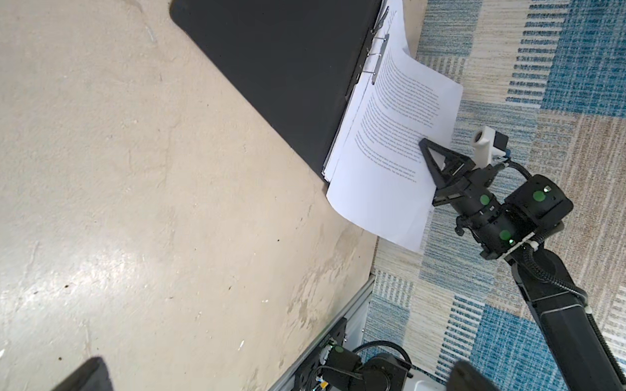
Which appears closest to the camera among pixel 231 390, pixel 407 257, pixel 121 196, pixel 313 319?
pixel 121 196

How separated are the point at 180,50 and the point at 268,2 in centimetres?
9.8

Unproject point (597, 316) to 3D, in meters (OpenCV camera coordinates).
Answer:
(0.542, 0.216, 0.695)

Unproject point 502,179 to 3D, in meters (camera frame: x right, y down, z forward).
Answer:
(0.395, -0.033, 0.739)

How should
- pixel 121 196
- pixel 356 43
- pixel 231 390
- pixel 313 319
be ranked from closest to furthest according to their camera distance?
1. pixel 121 196
2. pixel 231 390
3. pixel 356 43
4. pixel 313 319

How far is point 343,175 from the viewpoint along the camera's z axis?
1.628 ft

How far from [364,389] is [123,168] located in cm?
50.8

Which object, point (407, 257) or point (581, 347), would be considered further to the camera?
point (407, 257)

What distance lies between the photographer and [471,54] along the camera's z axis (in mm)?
742

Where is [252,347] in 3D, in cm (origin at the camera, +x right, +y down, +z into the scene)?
(-7.2, 16.5, 38.7)

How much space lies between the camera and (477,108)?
749 millimetres

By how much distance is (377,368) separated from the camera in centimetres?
54.9

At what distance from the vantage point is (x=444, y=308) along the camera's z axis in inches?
32.41

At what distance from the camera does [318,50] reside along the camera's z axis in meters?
0.35

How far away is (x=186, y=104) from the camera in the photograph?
0.22m

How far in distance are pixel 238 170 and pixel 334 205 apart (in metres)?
0.23

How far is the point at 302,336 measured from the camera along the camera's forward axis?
1.706 feet

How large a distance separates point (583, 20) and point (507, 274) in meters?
0.48

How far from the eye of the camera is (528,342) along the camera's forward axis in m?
0.75

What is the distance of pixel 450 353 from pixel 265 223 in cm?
68.9

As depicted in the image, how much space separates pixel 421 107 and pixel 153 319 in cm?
50.8

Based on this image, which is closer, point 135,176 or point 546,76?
point 135,176
